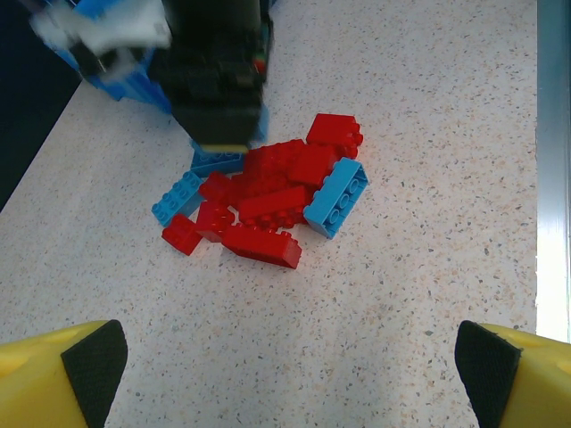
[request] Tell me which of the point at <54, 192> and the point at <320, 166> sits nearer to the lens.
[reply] the point at <320, 166>
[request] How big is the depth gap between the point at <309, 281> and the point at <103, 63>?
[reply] 7.5 centimeters
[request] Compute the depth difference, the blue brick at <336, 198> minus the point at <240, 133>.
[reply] 4.6 centimeters
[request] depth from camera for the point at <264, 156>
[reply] 35.2 centimeters
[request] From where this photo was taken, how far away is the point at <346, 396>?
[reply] 24.6 centimeters
